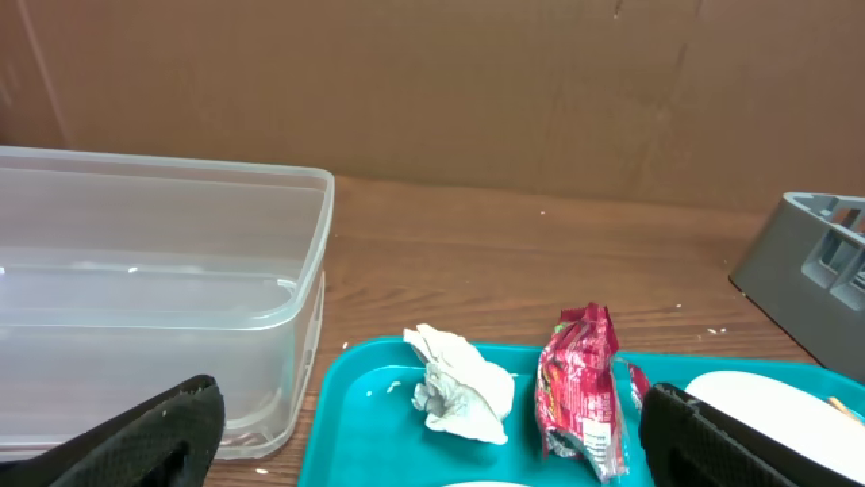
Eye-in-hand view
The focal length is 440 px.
- Straight-line check: does the red wrapper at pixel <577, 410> lie within 550 millimetres of the fingertips?
[1] Yes
[2] No
- 1
- Horizontally in the photo, is the path from the teal tray at pixel <373, 447> to the red wrapper to the right or to the left?
[1] right
[2] left
- 1
- Which vertical direction in the image leads the gripper away from the teal tray at pixel <373, 447>?
[1] down
[2] up
- 2
- Which way do you shift the gripper sideways to narrow the gap between it and the white tissue?
[1] right
[2] left
- 1
